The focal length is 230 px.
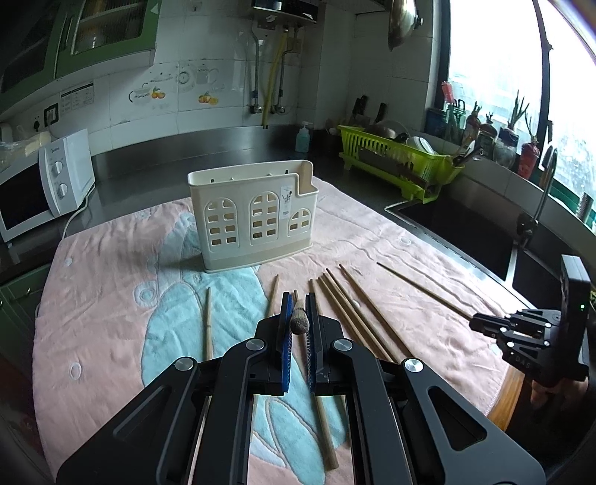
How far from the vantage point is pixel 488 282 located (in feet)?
1.241

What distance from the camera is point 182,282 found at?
1.023ft

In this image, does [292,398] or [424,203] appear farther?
[424,203]

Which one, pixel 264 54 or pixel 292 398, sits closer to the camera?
pixel 292 398

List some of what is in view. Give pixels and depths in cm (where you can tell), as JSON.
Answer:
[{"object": "cream utensil holder", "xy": [253, 216], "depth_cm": 31.5}, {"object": "dark sink", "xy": [457, 231], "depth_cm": 57.9}, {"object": "green dish rack", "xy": [402, 157], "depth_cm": 68.5}, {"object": "soap bottle", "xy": [302, 138], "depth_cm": 108.0}, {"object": "white microwave", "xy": [41, 190]}]

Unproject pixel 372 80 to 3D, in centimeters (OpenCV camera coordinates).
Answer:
(37.8, -83.8, 94.5)

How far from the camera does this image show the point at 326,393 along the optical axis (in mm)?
65

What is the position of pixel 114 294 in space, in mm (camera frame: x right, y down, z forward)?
(-287, 83, 261)

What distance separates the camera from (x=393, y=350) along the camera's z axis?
0.249 metres

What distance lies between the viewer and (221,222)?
0.299 meters

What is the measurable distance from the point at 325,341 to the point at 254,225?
0.261 m

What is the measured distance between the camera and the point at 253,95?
3.171 ft

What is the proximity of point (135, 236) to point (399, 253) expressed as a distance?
1.768 feet

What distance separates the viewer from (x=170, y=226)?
0.432m

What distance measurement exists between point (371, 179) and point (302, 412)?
84.4cm

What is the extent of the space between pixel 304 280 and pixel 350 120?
3.718ft

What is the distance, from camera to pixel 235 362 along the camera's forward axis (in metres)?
0.064

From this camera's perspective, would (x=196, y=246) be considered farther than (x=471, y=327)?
Yes
